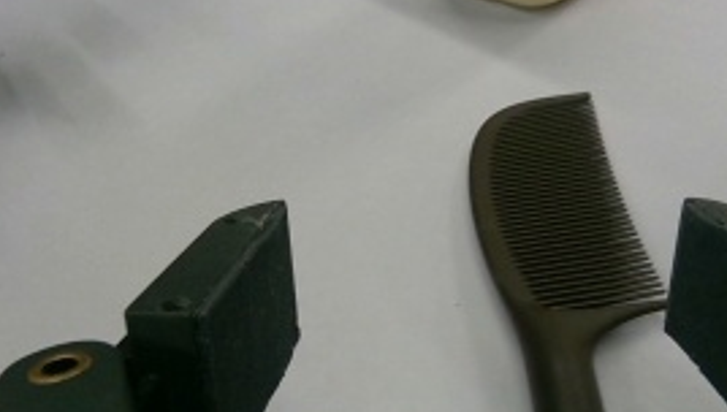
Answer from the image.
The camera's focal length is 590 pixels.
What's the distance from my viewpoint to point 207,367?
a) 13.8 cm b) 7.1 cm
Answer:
b
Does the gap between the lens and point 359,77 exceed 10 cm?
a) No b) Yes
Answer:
b
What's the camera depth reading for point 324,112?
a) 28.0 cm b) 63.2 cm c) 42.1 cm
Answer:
a
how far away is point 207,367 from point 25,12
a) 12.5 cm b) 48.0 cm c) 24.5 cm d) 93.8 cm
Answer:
b
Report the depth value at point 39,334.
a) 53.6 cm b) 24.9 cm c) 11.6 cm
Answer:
b
